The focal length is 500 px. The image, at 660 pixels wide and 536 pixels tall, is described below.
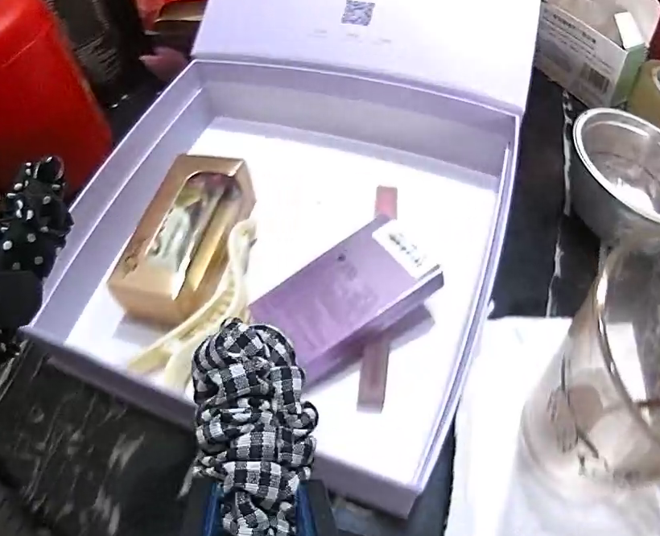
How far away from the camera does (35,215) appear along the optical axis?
5.63 inches

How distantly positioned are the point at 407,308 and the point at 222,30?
0.750ft

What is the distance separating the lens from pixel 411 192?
1.013 ft

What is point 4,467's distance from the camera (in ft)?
0.734

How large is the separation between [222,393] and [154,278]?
136 mm

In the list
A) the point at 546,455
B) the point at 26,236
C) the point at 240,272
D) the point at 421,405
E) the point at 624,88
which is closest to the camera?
the point at 26,236

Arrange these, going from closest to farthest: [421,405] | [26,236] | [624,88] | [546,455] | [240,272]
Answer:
[26,236]
[546,455]
[421,405]
[240,272]
[624,88]

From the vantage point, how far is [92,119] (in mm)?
320

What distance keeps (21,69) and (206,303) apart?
0.625 ft

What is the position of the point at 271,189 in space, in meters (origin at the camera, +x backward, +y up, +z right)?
(-0.317, 0.051, -0.036)

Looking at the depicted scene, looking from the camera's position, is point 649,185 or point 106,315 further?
point 649,185

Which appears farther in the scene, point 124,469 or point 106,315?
point 106,315

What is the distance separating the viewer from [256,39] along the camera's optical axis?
308 mm

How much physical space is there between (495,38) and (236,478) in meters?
0.282

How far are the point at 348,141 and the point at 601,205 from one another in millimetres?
170

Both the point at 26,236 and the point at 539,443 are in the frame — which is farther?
the point at 539,443

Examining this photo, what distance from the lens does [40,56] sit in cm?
25.6

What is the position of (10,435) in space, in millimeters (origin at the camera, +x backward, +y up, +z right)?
(-235, -93, -187)

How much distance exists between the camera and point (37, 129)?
0.280 m

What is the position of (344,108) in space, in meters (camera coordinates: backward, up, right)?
(-0.318, 0.106, 0.012)

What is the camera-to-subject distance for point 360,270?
0.803 feet

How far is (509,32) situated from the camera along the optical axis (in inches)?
10.57

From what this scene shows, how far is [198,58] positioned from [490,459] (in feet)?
1.015
